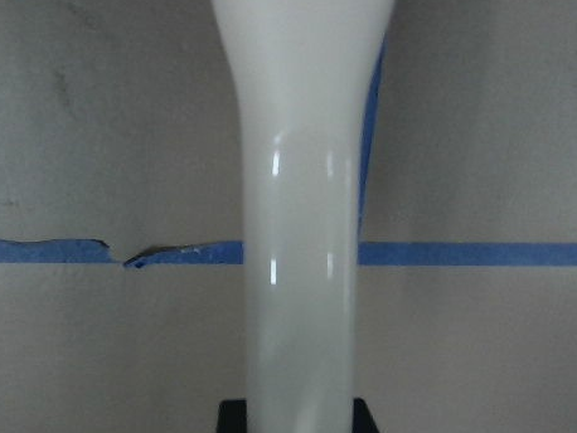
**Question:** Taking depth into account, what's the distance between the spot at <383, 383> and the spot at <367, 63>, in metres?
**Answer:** I get 0.162 metres.

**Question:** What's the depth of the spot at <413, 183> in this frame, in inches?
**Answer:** The spot at <413, 183> sits about 7.8 inches away.

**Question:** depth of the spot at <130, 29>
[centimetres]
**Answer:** 16.8 centimetres, roughly.

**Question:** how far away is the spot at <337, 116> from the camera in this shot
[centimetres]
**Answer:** Around 12.1 centimetres.

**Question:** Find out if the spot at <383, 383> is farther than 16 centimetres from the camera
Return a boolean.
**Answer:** true

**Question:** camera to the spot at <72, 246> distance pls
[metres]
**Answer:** Around 0.201 metres.

